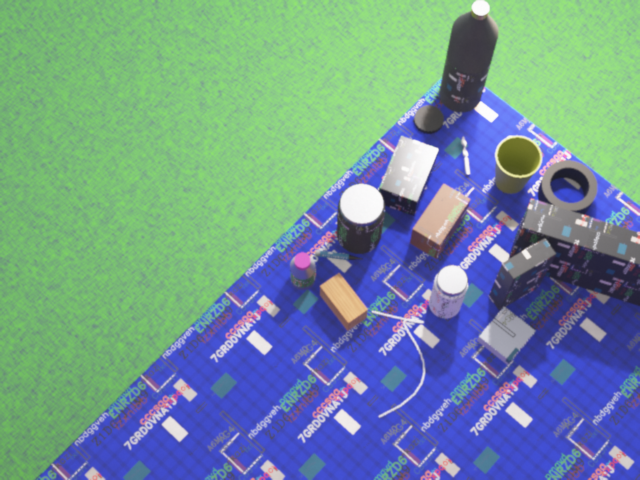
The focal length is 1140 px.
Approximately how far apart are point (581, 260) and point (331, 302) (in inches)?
18.25

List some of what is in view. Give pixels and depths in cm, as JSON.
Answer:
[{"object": "block", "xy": [343, 301], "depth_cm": 211.4}]

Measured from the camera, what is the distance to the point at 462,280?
6.693 feet

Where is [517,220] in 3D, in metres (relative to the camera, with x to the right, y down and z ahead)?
(0.387, -0.038, 2.231)

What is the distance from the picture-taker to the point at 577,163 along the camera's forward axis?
2225 mm

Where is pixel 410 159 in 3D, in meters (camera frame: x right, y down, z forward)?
(0.175, -0.156, 2.203)

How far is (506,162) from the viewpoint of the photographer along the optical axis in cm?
225.8

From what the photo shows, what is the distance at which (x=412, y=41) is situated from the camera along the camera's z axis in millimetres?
3194

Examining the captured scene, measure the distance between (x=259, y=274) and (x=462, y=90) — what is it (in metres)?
0.54

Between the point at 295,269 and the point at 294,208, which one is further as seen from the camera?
the point at 294,208

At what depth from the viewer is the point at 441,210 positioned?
2.16 metres

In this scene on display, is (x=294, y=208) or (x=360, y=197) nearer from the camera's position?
(x=360, y=197)

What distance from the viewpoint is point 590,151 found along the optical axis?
10.055 ft

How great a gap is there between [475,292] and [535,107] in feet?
3.57

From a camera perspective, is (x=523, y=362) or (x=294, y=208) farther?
(x=294, y=208)

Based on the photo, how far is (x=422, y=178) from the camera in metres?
2.19

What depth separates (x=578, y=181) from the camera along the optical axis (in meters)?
2.25

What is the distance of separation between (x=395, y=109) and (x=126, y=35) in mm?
785
